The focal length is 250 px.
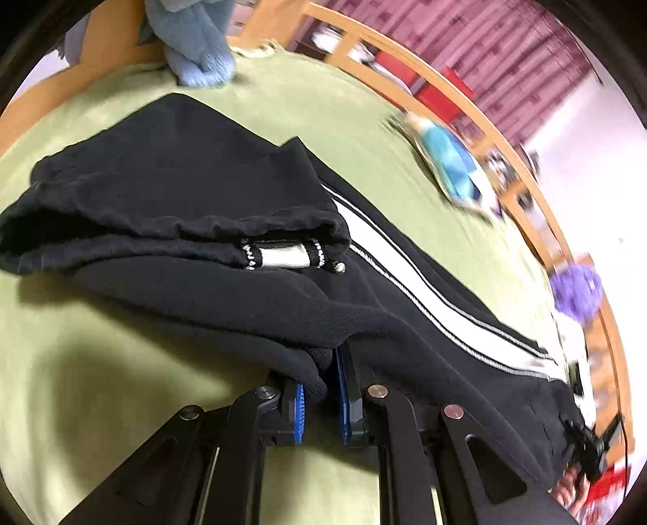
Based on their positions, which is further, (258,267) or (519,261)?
(519,261)

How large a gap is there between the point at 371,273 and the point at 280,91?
0.418 m

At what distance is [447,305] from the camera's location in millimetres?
206

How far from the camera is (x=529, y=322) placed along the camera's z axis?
1.540 ft

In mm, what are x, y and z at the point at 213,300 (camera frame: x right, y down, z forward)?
(-48, 9, 106)

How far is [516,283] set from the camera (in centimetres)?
52.8

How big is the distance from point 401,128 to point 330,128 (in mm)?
333

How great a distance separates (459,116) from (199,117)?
2148 millimetres

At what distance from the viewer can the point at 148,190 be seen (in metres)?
0.122

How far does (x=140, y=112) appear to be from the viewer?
0.461 ft

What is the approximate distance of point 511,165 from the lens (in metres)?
0.718

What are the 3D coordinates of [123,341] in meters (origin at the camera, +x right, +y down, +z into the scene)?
(-0.105, 0.032, 0.101)

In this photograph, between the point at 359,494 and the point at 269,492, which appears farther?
the point at 359,494

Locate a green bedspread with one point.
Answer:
(101, 383)

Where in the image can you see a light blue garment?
[198, 44]

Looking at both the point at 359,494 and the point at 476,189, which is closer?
the point at 359,494

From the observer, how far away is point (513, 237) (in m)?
0.792

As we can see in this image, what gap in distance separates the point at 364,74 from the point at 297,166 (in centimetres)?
80.5

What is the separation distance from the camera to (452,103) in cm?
137.0
